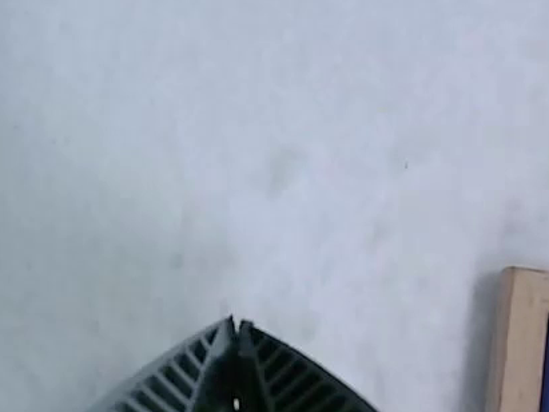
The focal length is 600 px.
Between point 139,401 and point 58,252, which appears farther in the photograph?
point 58,252

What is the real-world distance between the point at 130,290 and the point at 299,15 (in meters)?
0.086

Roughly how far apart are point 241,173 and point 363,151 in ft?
0.107

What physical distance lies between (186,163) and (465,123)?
74 millimetres

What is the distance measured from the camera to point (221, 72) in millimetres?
162

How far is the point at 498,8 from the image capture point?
165 millimetres

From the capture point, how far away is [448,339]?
153 millimetres

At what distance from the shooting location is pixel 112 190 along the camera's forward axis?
158 millimetres

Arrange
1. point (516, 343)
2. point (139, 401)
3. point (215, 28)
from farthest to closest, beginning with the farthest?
point (215, 28)
point (516, 343)
point (139, 401)

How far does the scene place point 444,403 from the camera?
5.92 inches

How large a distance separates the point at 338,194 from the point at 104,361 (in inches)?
2.90

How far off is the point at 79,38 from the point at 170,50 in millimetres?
24

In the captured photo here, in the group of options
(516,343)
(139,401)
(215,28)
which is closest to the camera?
(139,401)

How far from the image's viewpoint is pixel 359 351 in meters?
0.152

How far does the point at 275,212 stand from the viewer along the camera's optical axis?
157 millimetres

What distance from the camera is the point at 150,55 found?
0.163m

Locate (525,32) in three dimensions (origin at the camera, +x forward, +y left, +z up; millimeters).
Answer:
(164, -67, 46)

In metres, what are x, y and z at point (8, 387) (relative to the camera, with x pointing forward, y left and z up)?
(0.150, 0.067, -0.046)

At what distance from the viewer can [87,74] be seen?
0.531 feet

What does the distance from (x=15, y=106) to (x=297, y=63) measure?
75 mm

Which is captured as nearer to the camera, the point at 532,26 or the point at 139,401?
the point at 139,401

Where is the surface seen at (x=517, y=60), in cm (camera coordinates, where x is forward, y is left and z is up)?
(16.3, -6.4, 3.8)
